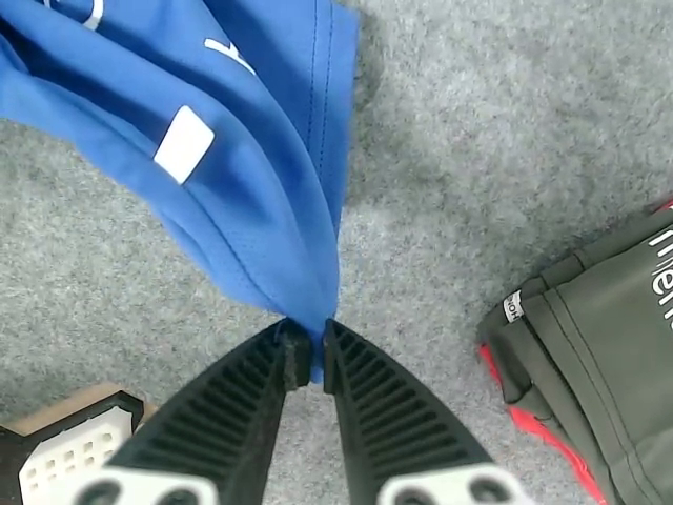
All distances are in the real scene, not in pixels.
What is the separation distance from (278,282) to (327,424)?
15.0 cm

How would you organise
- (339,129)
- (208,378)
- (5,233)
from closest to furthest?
(208,378)
(339,129)
(5,233)

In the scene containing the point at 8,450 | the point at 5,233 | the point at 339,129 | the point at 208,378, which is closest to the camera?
the point at 208,378

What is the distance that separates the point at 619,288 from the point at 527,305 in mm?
44

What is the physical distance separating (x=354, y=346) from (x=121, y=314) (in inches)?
6.46

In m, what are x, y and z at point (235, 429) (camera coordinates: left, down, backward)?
(0.022, 0.034, -0.091)

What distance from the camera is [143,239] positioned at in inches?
8.97

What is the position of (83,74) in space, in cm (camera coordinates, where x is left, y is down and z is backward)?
(9.3, -6.3, -16.8)

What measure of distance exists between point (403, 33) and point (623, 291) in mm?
158

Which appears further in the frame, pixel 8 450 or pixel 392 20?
pixel 8 450

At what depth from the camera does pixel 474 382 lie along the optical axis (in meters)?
0.268

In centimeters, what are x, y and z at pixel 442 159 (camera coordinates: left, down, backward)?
(-4.6, -4.5, -23.0)

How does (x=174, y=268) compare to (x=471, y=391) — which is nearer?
(x=174, y=268)

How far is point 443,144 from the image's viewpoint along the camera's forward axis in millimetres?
228

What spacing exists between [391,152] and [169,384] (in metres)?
0.164

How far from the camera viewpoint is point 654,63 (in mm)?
226

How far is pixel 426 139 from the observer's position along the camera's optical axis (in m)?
0.227

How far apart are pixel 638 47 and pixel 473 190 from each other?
0.100 meters

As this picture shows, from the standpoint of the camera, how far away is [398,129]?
0.224 metres

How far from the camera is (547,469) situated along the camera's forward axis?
292 mm

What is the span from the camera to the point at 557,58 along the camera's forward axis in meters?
0.222

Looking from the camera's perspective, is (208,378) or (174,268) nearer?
(208,378)

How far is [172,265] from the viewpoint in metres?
0.233
